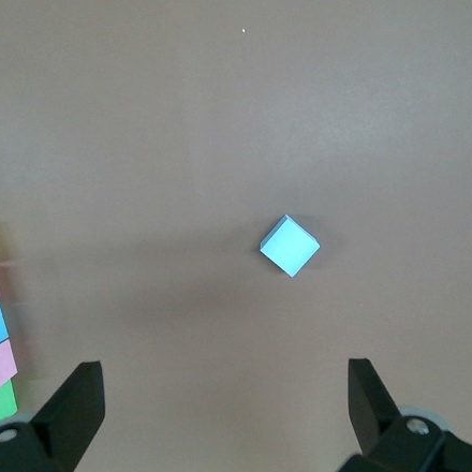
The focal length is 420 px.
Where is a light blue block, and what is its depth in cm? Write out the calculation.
Location: (288, 246)
Edges: (271, 231), (306, 261)
Size in the image = sqrt((306 - 271)^2 + (261 - 231)^2) = 46 px
Actual size: about 6.4 cm
Distance from the camera = focal length * actual size / size in the image = 420 * 6.4 / 46 = 58.4 cm
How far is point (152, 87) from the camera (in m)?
0.621
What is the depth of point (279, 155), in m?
0.624
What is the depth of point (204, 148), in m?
0.628
